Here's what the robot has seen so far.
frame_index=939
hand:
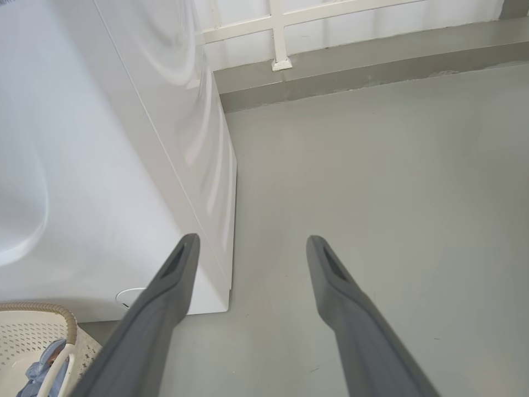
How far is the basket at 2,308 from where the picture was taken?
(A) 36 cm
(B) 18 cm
A
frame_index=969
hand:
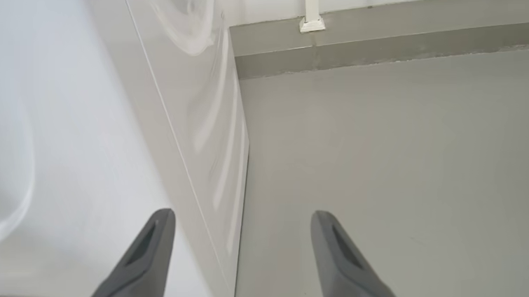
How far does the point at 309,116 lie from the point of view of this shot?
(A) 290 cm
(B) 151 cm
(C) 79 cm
C
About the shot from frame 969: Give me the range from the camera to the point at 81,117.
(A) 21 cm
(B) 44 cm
A
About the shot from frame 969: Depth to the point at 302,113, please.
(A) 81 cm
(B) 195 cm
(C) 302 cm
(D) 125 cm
A
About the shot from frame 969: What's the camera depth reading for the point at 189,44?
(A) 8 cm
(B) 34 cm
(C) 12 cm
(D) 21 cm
B
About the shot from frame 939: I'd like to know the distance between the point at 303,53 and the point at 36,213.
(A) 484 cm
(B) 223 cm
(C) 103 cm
C
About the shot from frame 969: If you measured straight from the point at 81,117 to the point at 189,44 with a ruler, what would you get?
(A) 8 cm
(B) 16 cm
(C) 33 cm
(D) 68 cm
B
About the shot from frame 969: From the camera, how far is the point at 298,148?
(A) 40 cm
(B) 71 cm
B
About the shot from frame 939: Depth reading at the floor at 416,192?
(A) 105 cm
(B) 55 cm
B
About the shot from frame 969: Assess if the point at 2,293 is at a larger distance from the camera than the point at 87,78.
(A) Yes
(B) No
A
